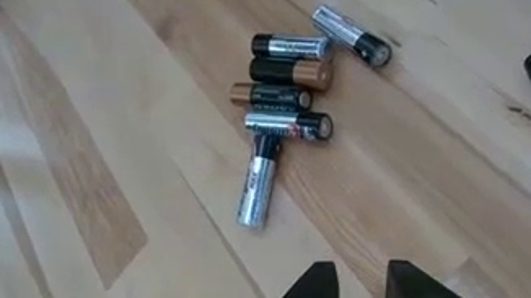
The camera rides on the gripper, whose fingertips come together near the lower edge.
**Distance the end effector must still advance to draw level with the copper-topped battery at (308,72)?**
7.2 in.

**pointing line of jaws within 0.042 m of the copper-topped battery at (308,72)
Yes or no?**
Yes.

